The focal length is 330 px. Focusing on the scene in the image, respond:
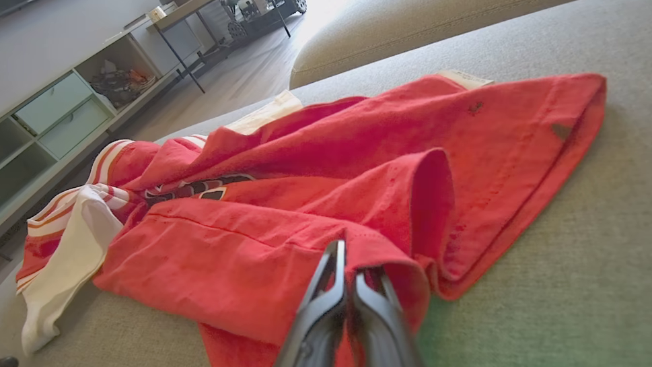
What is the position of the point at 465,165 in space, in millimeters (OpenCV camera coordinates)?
(64, -8, 150)

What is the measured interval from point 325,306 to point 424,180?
0.072 metres

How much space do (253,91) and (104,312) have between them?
1.669 m

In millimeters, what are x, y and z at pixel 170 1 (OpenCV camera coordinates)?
(-1164, -1366, 2583)

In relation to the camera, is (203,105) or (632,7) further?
(203,105)

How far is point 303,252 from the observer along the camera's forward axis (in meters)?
0.124

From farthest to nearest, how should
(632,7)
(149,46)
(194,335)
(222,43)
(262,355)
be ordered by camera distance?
(222,43) > (149,46) > (632,7) > (194,335) > (262,355)

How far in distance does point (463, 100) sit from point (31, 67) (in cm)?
267.4

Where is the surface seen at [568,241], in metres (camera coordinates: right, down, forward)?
(0.092, 0.022, 0.120)

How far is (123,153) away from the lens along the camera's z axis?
30.8cm

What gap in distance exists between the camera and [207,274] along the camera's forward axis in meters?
0.158

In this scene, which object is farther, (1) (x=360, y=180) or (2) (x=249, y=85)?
(2) (x=249, y=85)

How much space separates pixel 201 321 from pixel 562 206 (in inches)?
6.34

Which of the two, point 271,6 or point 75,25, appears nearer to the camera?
point 75,25

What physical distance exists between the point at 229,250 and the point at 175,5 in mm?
2887

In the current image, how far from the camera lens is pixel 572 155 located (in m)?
0.138

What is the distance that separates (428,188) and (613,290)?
6.9 centimetres

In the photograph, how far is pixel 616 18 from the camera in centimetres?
21.2

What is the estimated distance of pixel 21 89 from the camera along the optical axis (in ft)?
6.476

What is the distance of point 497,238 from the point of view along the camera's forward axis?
0.130 m

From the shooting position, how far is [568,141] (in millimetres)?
140

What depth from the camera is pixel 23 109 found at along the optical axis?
1.711 metres

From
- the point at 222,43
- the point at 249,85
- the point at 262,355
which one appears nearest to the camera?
the point at 262,355
